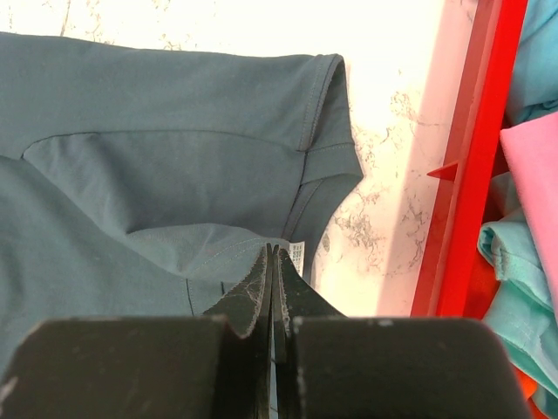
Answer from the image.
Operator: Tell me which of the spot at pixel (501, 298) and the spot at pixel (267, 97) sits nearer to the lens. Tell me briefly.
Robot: The spot at pixel (501, 298), I think.
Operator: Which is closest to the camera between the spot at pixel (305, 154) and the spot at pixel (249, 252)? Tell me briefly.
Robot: Closer: the spot at pixel (249, 252)
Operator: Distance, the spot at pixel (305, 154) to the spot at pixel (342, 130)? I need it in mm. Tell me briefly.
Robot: 34 mm
